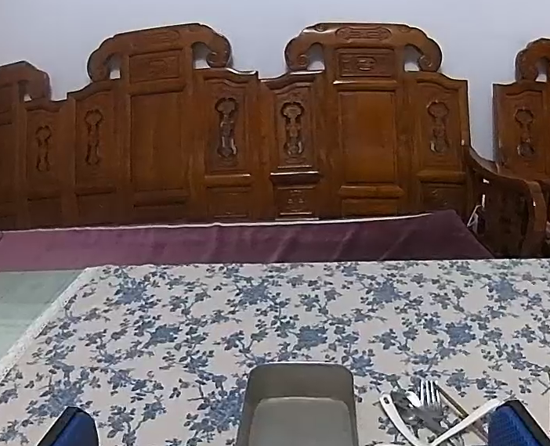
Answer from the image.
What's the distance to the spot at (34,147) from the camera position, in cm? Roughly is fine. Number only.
165

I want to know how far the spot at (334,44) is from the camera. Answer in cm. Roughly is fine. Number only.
153

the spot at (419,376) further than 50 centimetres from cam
yes

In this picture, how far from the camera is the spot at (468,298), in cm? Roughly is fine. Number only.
80

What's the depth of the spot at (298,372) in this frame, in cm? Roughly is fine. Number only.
56

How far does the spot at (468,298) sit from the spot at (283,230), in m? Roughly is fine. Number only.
0.76

